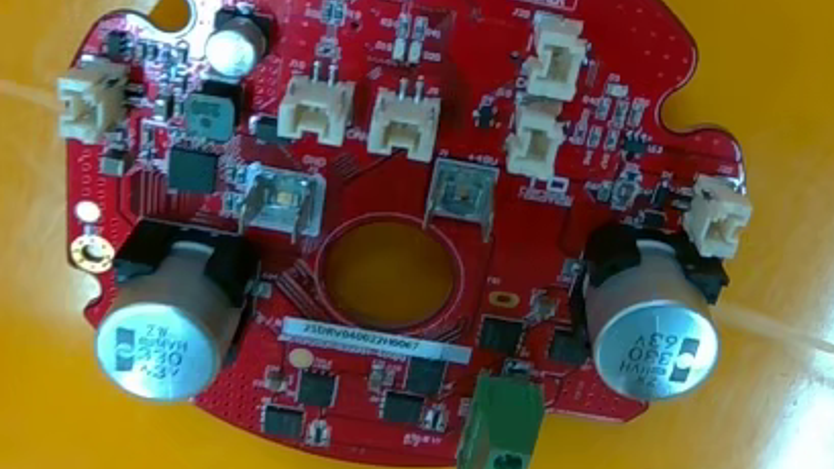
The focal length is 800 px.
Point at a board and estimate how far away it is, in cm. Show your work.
Location: (406, 168)
Endpoints: (74, 56), (719, 300)
Apparent size = sqrt((719 - 74)**2 + (300 - 56)**2) = 690 px
True size ~ 8.9 cm
Depth = focal length * true size / apparent size = 800 * 8.9 / 690 = 10.3 cm
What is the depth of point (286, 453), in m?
0.132
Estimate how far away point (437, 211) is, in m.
0.109
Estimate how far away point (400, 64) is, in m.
0.101
